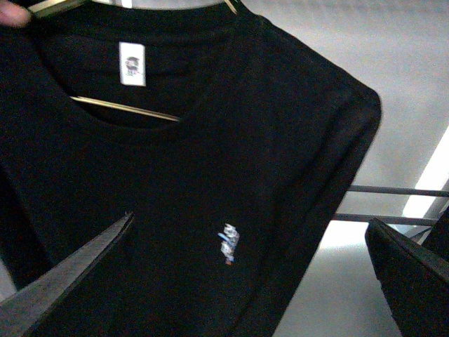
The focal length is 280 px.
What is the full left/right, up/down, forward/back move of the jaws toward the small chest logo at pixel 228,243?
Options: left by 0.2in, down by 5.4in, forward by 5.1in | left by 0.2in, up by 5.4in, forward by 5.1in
left by 0.2in, down by 5.4in, forward by 5.1in
